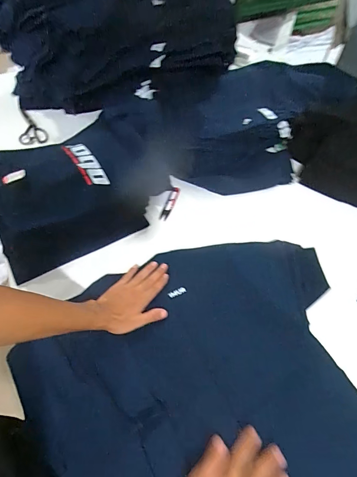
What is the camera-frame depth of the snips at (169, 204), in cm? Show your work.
Edge pixels: (176, 187), (162, 220)
Real size across the line of sight: about 9.8 cm
Size in pixels = sqrt((176 - 162)^2 + (220 - 187)^2) = 36 px
Focal length: about 310 px
Depth = focal length * real size / size in pixels = 310 * 9.8 / 36 = 84.4 cm
